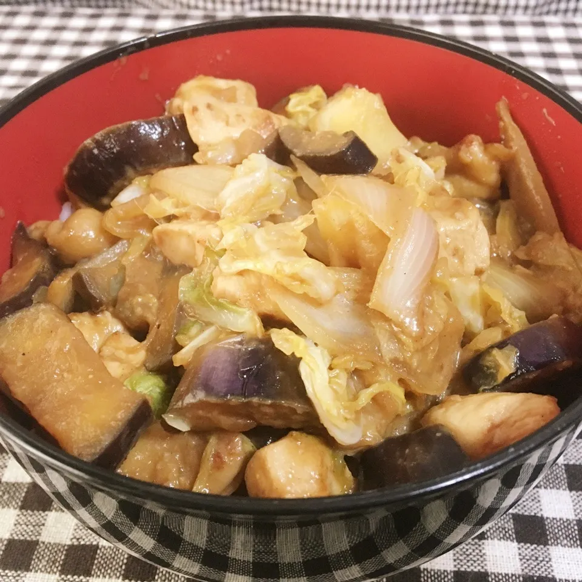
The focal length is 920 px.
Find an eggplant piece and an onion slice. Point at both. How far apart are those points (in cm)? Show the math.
Eggplant piece: pixel (241, 388), depth ≈ 25.5 cm
Onion slice: pixel (407, 272), depth ≈ 26.5 cm
Gap across the image ≈ 5.7 cm
Depth gap = 26.5 - 25.5 = 1.0 cm
Straight-line distance = √(gap across the image² + depth gap²) = √(5.7² + 1.0²) = 5.8 cm
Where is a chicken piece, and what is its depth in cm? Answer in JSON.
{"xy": [491, 419], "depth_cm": 25.6}
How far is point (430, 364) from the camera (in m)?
0.271
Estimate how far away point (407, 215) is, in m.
0.274
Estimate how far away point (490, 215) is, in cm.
34.2
